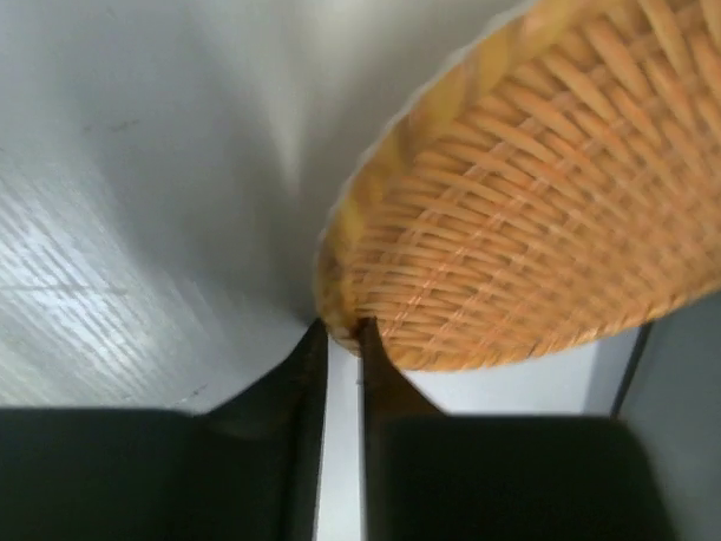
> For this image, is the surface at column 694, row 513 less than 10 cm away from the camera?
no
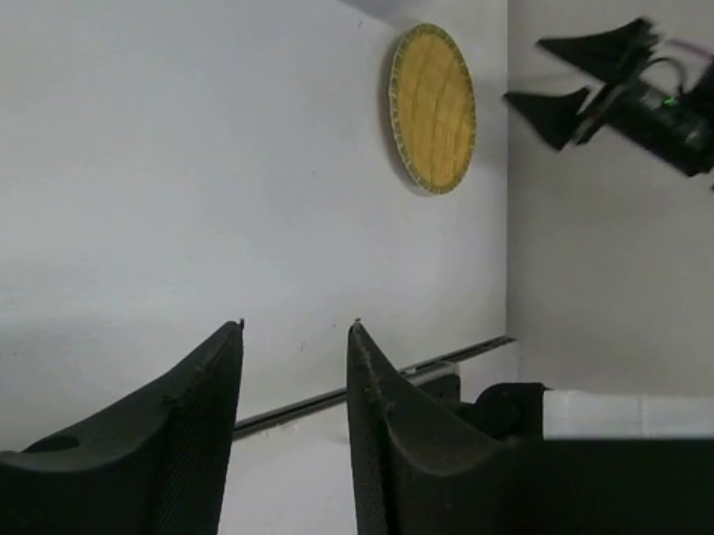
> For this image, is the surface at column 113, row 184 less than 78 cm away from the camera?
yes
